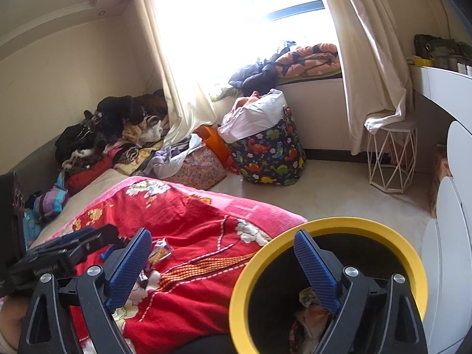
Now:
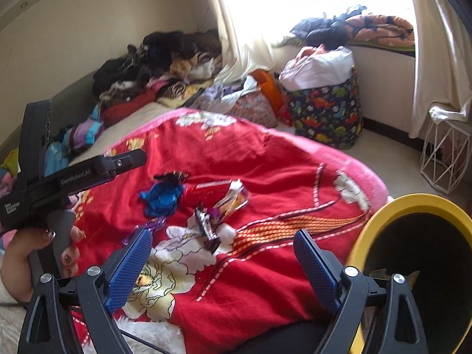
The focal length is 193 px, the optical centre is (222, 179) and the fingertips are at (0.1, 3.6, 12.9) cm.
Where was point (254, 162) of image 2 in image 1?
[179, 222]
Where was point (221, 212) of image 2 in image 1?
[150, 262]
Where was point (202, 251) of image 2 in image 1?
[139, 289]
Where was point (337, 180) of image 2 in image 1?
[238, 226]
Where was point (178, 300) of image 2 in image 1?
[127, 322]
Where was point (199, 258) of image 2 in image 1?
[139, 294]
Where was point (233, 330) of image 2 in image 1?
[163, 338]
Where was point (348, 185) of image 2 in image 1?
[247, 229]
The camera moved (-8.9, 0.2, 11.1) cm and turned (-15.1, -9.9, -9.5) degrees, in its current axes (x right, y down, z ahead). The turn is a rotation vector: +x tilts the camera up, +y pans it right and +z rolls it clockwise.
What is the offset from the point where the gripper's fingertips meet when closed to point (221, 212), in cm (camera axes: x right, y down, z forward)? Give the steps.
Match in image 1: (150, 262)
Lens distortion: too large to triangulate
Estimated depth ~ 24.4 cm
Right of the camera = (x - centre x) * depth / focal length = (221 - 222) * 24.4 / 193 = -0.1 cm
Down from the camera = (y - centre y) * depth / focal length = (212 - 179) * 24.4 / 193 = 4.2 cm
From the fingertips = (right, down, depth) - fingertips = (-0.1, 4.2, 24.4) - (0.1, 3.6, 12.9) = (-0.2, 0.6, 11.5) cm
Between the fingers? no
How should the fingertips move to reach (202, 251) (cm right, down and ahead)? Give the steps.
Match in image 1: (139, 289)
Lens distortion: too large to triangulate
Estimated depth ~ 21.2 cm
Right of the camera ~ -2.4 cm
Down from the camera ~ 8.4 cm
From the fingertips = (right, down, depth) - fingertips = (-2.4, 8.4, 21.2) - (0.1, 3.6, 12.9) = (-2.5, 4.8, 8.3) cm
Between the fingers? no
